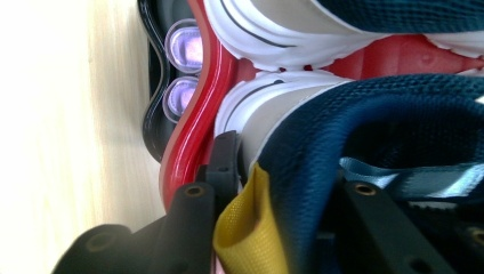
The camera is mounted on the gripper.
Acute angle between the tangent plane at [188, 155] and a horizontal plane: 8°
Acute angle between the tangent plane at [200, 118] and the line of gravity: 72°
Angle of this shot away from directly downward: 26°
